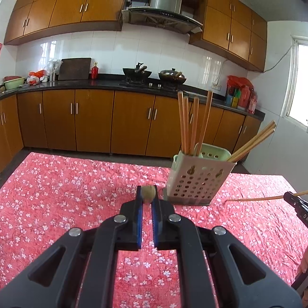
- Please report the distance between the lens and the holder at (196, 182).
[1] 0.696 metres
[2] 0.464 metres
[3] 0.309 metres
- [3]
- Please report the distance between the lens and the spot at pixel (63, 148).
[1] 2.148 metres
[2] 3.310 metres
[3] 0.904 metres
[4] 1.393 metres
- [4]
- Please report the distance between the lens and the tabletop at (64, 189).
[1] 0.301 metres
[2] 0.178 metres
[3] 0.510 metres
- [1]
- Please report the distance between the lens and the spot at pixel (57, 141).
[1] 2.078 metres
[2] 1.330 metres
- [2]
